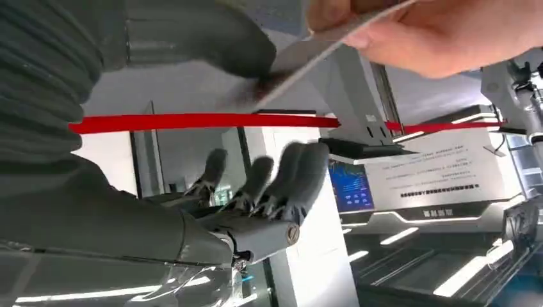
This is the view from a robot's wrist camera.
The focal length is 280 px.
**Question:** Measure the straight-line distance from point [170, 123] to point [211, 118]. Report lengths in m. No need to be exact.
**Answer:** approx. 0.13 meters

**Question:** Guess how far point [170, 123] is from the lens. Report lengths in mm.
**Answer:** approx. 835 millimeters

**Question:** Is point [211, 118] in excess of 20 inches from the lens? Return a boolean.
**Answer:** true

